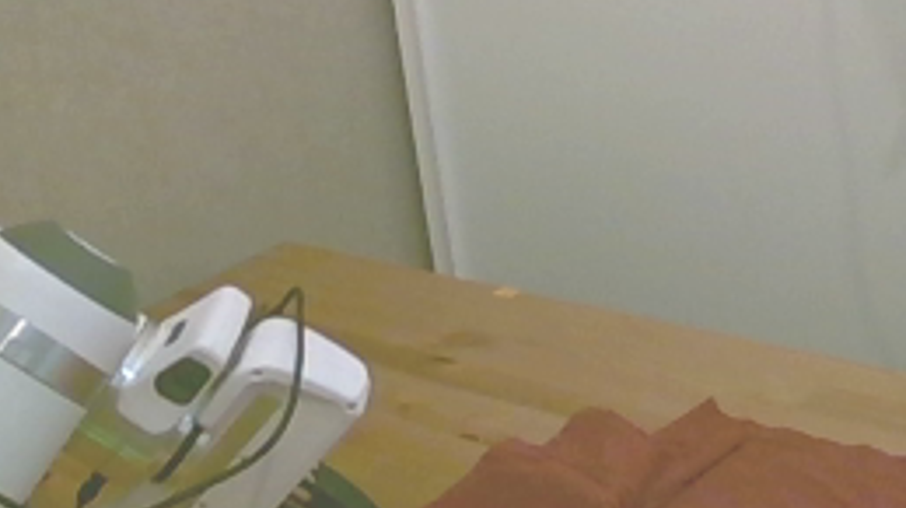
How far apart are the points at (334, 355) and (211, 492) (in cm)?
11.3
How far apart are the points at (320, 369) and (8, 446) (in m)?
0.175
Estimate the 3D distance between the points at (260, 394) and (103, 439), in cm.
8.9
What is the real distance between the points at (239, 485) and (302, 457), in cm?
4.5
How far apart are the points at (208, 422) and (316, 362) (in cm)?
7.1
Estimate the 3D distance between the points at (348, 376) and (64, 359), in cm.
16.8
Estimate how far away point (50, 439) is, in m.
0.675
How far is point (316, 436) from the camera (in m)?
0.778
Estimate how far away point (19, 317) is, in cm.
66.2
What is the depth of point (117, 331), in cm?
69.0
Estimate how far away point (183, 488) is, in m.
0.806
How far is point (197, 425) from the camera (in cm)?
78.2
